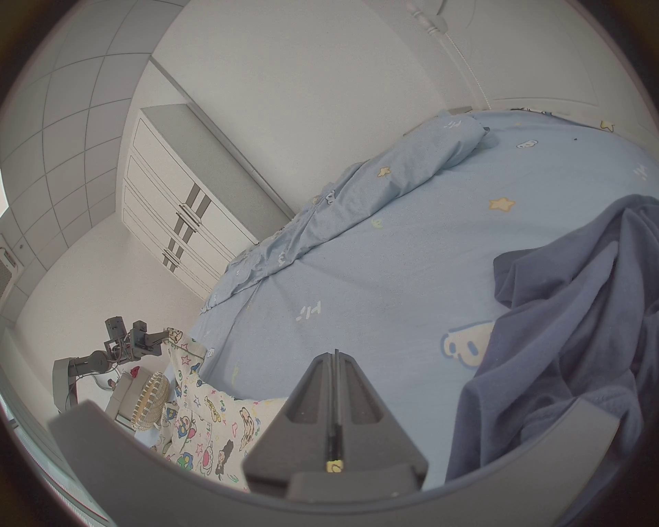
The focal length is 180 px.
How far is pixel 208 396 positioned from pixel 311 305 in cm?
23.8

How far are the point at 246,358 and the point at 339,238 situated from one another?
12.84 inches

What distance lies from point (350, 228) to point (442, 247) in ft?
0.840

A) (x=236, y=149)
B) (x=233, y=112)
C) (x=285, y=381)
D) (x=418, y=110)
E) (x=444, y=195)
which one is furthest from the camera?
(x=236, y=149)

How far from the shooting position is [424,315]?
157 mm

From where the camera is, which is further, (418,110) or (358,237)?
(418,110)

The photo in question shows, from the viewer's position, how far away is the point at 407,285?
19.7cm

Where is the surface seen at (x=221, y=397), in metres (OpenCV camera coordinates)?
(-0.159, 0.197, 0.199)

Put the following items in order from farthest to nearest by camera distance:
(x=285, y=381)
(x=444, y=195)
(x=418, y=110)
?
(x=418, y=110) > (x=444, y=195) > (x=285, y=381)

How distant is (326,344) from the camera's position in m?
0.211

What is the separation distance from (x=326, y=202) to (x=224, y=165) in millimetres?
1268

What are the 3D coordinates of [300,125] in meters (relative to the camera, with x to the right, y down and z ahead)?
(-0.211, -1.045, 1.120)

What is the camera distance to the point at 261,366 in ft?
0.842

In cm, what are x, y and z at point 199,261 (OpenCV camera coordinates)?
(-131.3, -2.1, 155.8)

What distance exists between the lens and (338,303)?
0.254 m

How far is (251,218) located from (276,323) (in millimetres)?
1166

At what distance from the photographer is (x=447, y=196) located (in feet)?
0.845

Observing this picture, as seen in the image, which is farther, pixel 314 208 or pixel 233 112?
pixel 233 112

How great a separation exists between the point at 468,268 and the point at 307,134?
144.6 centimetres

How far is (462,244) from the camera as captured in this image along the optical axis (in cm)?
17.9

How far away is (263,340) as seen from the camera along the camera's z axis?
312 mm

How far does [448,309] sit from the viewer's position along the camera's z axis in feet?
0.470

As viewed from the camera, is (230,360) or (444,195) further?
(230,360)
